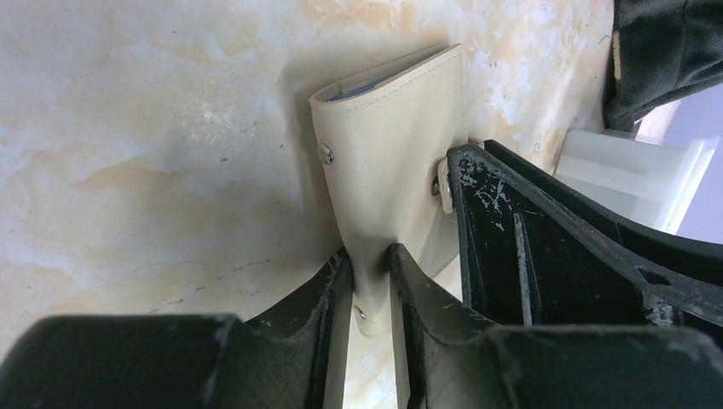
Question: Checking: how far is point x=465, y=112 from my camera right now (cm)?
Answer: About 17.8 cm

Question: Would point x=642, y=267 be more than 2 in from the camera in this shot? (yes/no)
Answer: Yes

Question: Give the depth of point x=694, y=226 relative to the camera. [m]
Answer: About 0.579 m

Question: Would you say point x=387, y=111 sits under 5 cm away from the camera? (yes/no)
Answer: No

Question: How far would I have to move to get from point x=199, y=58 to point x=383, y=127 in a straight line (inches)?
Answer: About 2.2 in

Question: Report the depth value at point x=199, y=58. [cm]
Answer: About 9.1 cm

